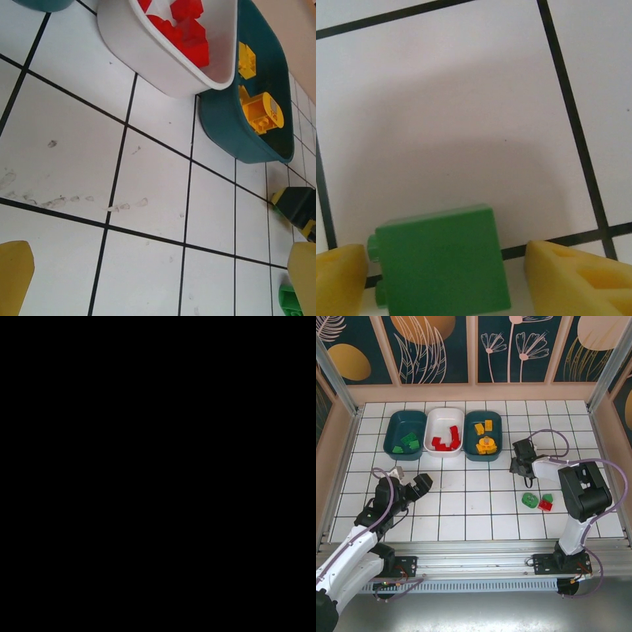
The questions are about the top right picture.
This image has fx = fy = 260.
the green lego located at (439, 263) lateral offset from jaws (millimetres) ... left by 2
